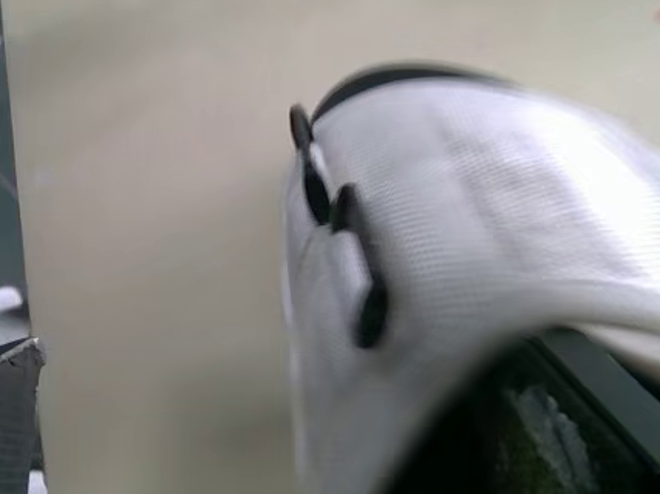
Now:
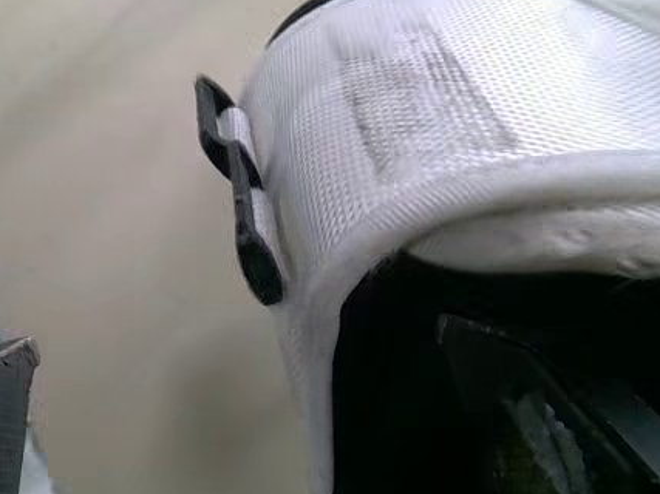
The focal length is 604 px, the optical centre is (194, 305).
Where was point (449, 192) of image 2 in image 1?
moved
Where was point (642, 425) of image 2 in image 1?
on the gripper
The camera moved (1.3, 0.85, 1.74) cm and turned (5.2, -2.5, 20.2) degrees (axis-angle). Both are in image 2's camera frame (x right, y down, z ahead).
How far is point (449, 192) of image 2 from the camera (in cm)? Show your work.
In image 1: it moved, so can't triangulate
Depth ≈ 7.6 cm
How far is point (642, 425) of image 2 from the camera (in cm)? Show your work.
In image 1: it moves with the camera, so can't triangulate
Depth ≈ 6.2 cm
